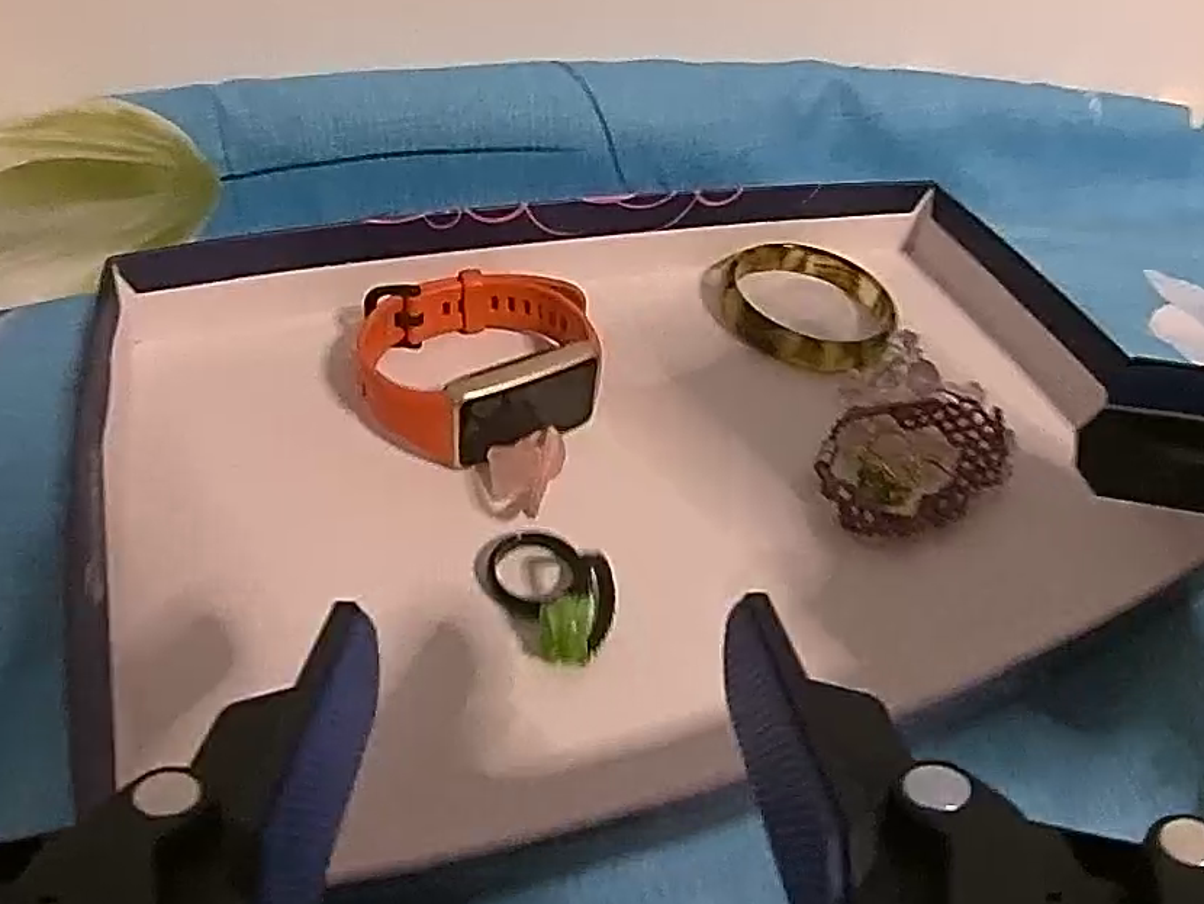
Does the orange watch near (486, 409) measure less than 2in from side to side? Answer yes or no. no
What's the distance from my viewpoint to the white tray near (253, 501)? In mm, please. It's about 208mm away.
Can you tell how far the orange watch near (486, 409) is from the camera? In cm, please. 21.4cm or so.
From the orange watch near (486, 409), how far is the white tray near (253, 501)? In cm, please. ~6.1cm
